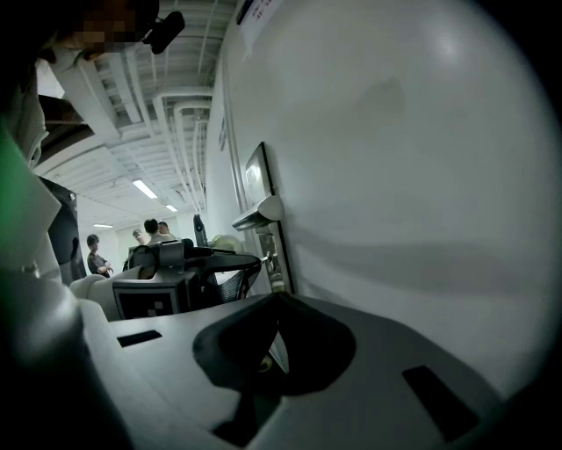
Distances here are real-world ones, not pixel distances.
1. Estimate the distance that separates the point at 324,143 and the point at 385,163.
About 59 millimeters.
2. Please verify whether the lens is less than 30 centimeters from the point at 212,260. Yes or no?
Yes.
